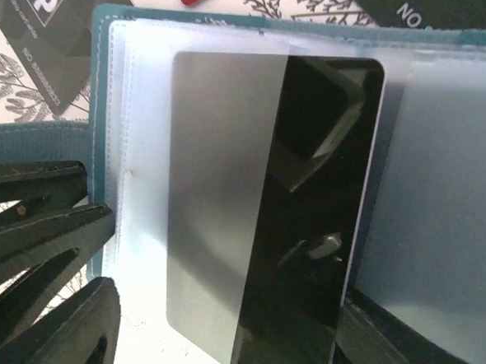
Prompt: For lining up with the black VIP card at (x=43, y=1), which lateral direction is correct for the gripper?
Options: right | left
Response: left

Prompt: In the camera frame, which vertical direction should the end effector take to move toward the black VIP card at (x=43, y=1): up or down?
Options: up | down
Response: up

